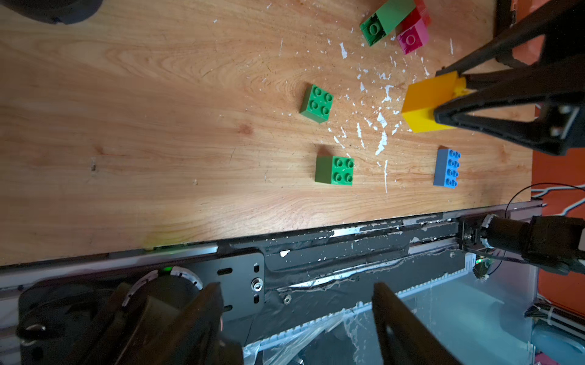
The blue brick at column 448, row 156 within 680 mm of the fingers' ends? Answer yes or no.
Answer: yes
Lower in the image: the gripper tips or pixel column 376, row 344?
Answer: pixel column 376, row 344
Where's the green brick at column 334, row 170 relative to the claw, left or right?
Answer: right
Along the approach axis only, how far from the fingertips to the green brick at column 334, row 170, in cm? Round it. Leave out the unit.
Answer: 15
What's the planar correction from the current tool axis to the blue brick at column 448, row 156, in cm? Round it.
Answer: right 26, then down 4
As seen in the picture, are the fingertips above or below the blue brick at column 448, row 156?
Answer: below
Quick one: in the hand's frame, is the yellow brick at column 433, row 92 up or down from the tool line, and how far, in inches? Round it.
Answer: up 3
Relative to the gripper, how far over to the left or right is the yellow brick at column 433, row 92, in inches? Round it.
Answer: right 5
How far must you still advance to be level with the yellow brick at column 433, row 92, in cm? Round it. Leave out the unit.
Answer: 14
